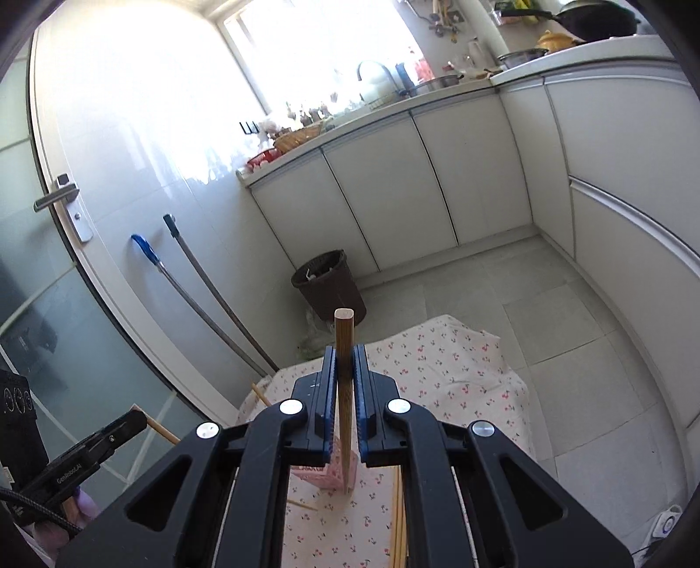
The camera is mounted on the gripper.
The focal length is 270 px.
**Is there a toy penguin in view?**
No

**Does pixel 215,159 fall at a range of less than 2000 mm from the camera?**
Yes

